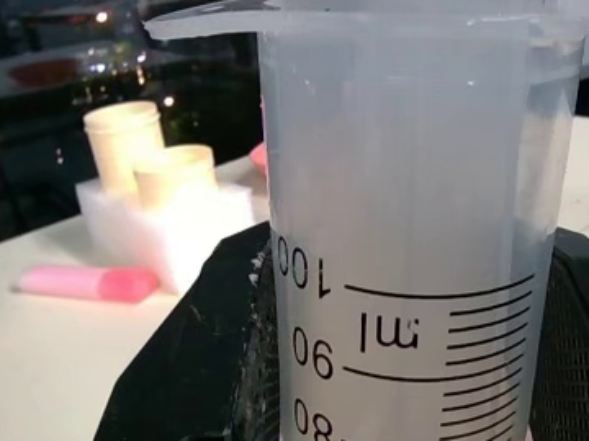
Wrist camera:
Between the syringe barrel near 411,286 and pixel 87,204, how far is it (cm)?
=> 50.3 cm
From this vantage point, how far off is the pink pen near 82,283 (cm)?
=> 48.4 cm
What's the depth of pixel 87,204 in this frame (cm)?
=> 53.8 cm
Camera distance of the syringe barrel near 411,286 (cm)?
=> 6.9 cm
